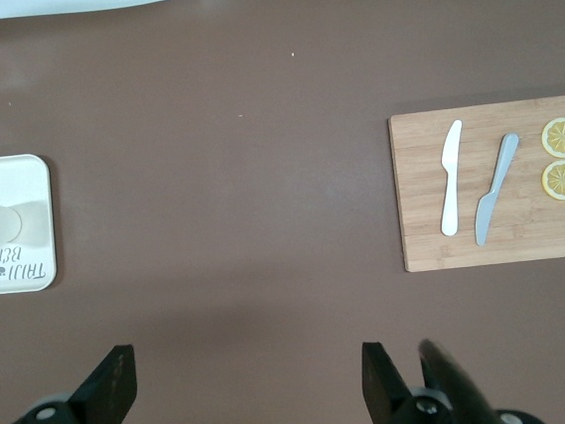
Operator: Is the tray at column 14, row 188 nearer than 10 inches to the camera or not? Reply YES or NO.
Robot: NO
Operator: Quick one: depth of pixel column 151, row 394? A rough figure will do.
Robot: 24 inches
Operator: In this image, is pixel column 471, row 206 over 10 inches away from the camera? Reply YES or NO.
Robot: YES
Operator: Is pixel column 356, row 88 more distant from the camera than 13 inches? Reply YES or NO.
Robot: YES
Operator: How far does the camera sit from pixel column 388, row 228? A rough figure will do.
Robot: 23 inches
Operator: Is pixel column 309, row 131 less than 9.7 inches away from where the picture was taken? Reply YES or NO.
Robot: NO
